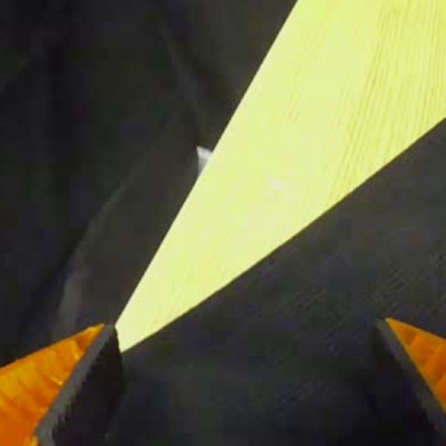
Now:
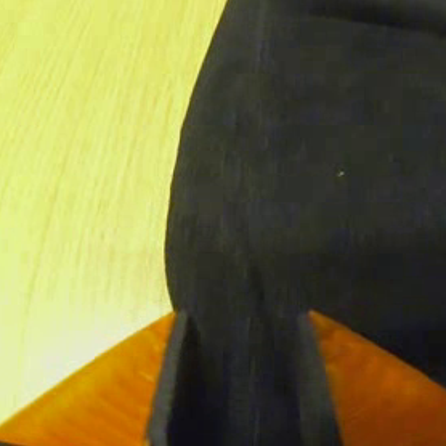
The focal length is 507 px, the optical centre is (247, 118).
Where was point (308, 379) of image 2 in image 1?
on the gripper
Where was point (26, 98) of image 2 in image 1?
out of view
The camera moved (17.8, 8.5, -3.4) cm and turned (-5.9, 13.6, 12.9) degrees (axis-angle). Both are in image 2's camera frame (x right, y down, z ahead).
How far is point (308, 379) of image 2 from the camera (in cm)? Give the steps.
Match in image 1: it moves with the camera, so can't triangulate
Estimated depth: about 9.9 cm
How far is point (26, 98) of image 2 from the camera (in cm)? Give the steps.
Match in image 1: out of view, so can't triangulate
Estimated depth: about 19.5 cm
